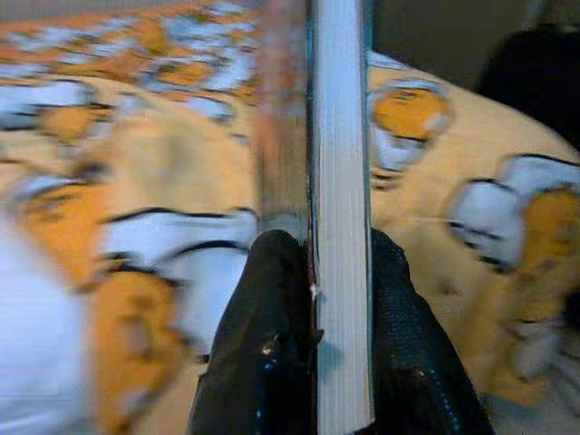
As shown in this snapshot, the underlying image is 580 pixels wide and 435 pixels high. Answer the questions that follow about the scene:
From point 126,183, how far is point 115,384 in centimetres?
16.5

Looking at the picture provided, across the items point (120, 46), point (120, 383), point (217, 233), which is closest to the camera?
point (120, 383)

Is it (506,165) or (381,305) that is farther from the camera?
(506,165)

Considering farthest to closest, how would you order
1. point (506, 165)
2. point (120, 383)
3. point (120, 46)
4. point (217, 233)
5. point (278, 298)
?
point (120, 46) → point (506, 165) → point (217, 233) → point (120, 383) → point (278, 298)

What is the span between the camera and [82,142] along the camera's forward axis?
1.530ft

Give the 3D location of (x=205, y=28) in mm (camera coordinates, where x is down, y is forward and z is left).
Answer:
(-493, 977, 226)

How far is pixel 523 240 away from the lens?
0.442m

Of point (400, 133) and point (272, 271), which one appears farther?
point (400, 133)

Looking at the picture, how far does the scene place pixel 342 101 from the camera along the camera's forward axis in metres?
0.071

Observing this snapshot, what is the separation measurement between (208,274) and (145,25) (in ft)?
3.330

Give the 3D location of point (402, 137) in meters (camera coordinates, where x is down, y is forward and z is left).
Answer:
(-0.101, 0.485, -0.148)

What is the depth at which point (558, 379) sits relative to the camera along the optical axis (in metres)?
0.868

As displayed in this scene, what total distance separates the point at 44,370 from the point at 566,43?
110.8cm

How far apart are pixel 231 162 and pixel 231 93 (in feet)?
0.760

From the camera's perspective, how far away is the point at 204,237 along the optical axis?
0.318m

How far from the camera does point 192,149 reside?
42.5 centimetres

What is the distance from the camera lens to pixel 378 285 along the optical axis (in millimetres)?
68

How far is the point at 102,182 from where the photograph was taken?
15.32 inches

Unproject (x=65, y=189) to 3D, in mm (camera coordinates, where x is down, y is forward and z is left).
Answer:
(-25, 382, 233)

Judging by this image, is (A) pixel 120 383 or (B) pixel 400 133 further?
(B) pixel 400 133

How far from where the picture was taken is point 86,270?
1.034ft

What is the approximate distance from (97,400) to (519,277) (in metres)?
0.466

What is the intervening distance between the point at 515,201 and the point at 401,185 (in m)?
0.144
